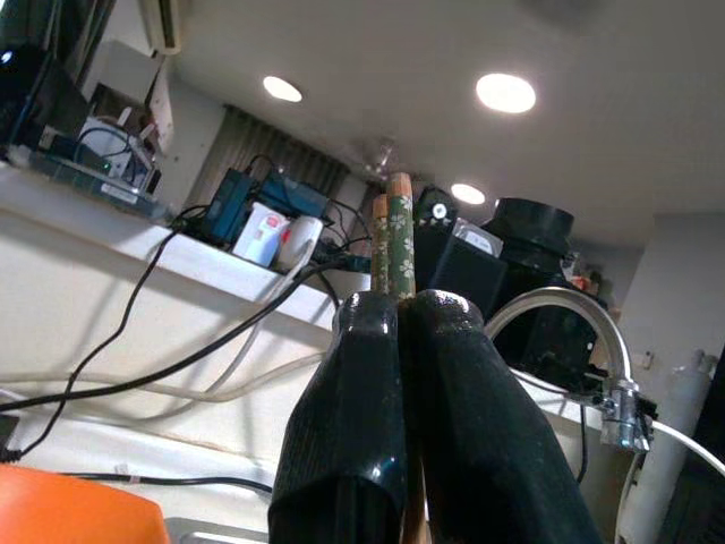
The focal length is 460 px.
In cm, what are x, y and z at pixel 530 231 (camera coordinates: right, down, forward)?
(27.5, -7.3, 76.9)

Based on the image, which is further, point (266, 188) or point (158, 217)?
point (266, 188)

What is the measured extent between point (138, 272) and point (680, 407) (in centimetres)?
68.5

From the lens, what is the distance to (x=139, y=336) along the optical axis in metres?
0.455

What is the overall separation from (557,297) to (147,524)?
1.306 feet

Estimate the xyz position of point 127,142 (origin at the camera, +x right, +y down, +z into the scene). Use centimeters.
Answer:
(-41.7, -23.3, 79.4)

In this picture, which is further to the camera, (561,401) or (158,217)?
(561,401)

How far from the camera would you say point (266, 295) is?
1.543 ft

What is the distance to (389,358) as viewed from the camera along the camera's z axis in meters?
0.071

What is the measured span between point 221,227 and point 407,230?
16.60 inches

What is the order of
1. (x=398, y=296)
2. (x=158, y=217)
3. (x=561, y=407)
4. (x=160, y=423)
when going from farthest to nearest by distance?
1. (x=561, y=407)
2. (x=160, y=423)
3. (x=158, y=217)
4. (x=398, y=296)

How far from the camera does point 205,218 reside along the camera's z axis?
50.3 centimetres

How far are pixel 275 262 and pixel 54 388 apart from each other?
245 millimetres

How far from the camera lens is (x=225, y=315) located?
19.22 inches

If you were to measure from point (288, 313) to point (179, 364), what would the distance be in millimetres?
124

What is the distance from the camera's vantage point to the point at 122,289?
44.8 cm

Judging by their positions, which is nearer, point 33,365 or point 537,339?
point 33,365

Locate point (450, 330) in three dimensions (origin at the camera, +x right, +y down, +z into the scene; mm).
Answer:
(14, 9, 77)

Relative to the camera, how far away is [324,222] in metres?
0.573

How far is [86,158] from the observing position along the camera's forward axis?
0.516 m

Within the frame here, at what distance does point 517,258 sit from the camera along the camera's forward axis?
75.2cm

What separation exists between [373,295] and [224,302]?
421 mm

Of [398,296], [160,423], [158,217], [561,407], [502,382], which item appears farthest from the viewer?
[561,407]
